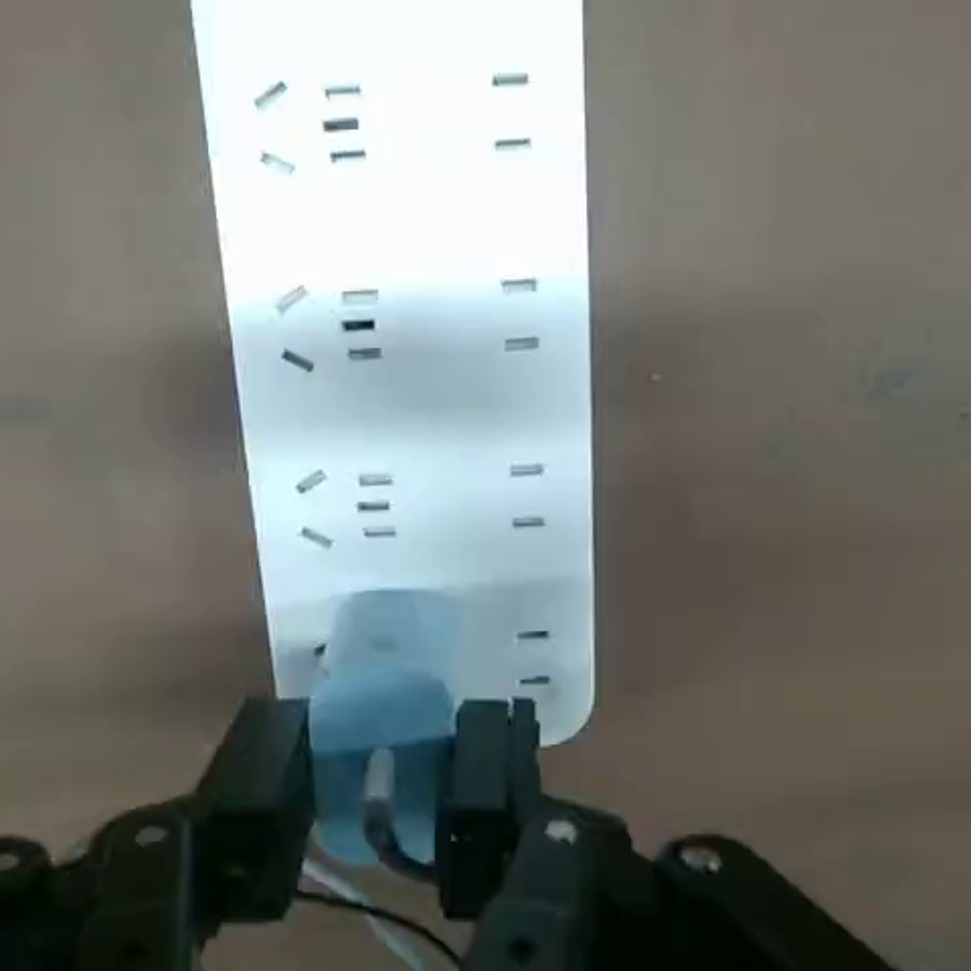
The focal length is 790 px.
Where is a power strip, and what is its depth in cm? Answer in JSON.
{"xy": [405, 363], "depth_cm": 17.7}
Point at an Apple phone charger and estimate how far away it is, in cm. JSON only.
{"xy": [381, 688], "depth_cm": 13.1}
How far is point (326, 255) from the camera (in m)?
0.172
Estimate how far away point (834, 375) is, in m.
0.201
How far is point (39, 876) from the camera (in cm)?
9.2
